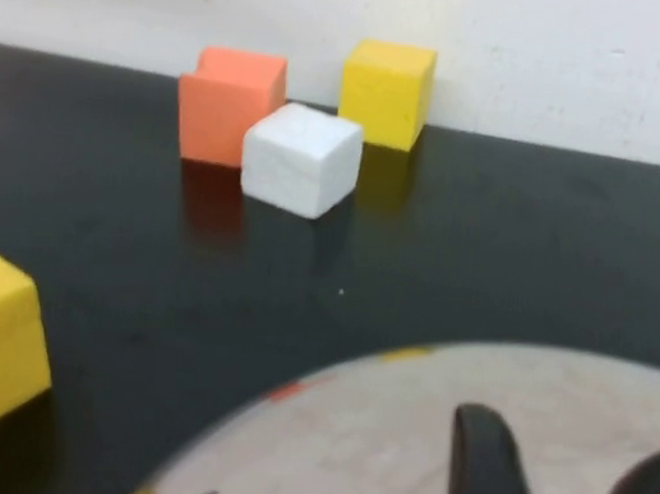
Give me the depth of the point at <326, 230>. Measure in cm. Estimated at 29.4 cm.
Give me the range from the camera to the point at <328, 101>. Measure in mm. 396 mm or so.
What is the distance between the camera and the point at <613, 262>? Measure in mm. It's 296 mm away.
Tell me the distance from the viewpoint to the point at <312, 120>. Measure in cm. Close to 31.0 cm.
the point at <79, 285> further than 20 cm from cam Yep.
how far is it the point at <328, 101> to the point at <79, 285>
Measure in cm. Around 18.7 cm, point to point.
